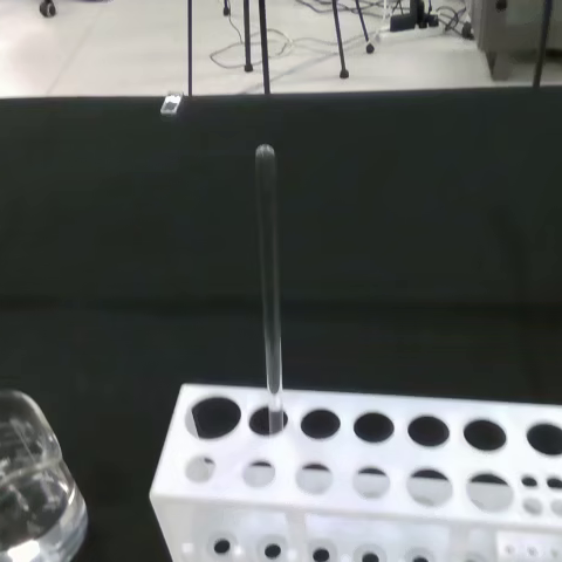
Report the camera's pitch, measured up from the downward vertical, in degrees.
47 deg.

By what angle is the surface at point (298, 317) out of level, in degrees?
0 deg.

